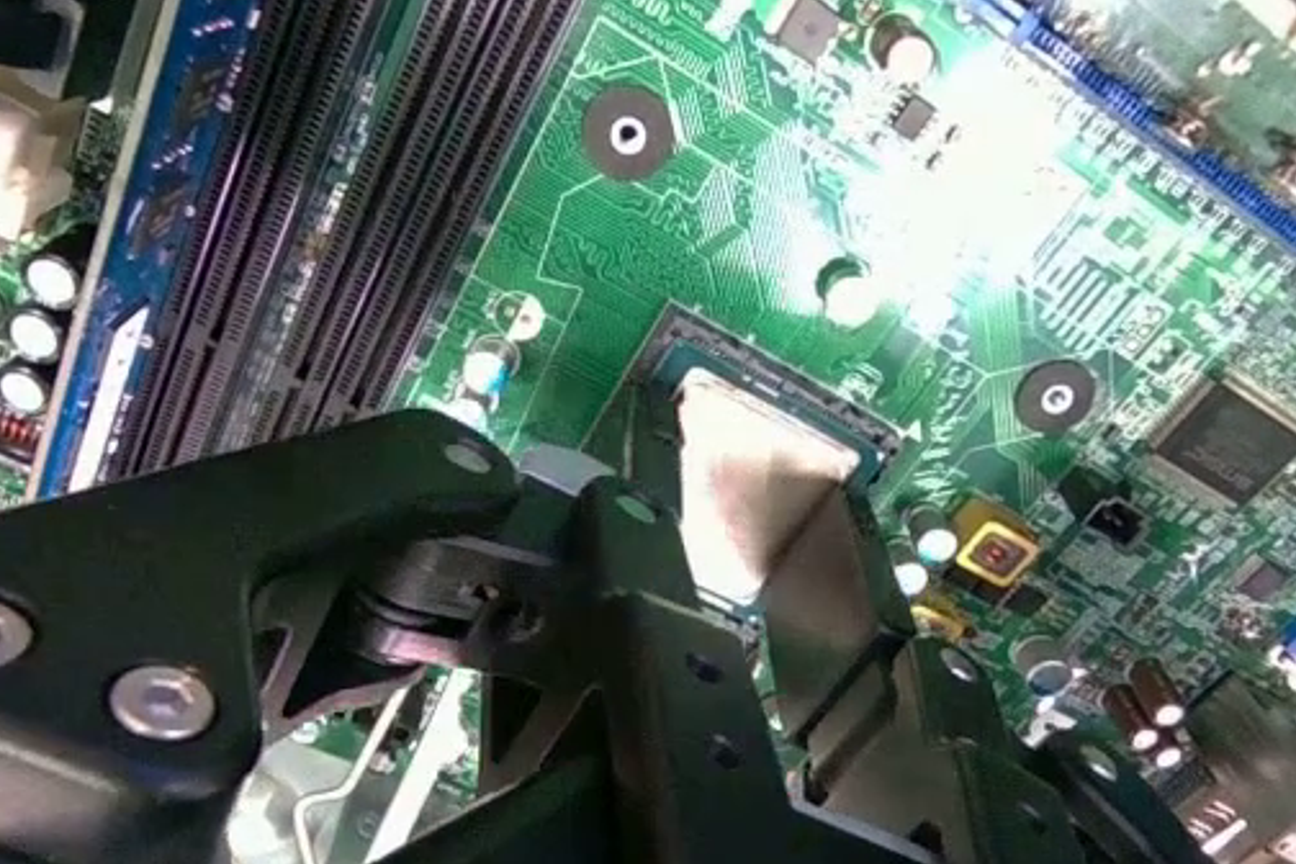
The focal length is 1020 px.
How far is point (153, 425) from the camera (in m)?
0.15
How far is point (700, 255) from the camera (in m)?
0.14
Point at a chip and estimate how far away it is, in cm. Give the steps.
Pixel: (1225, 438)
Endpoints: (1196, 487), (1262, 398)
Apparent span = sqrt((1262 - 1196)^2 + (487 - 398)^2) = 111 px
Actual span ≈ 1.6 cm
Distance = focal length * actual span / apparent span = 1020 * 1.6 / 111 = 14.7 cm
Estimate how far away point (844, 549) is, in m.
0.14
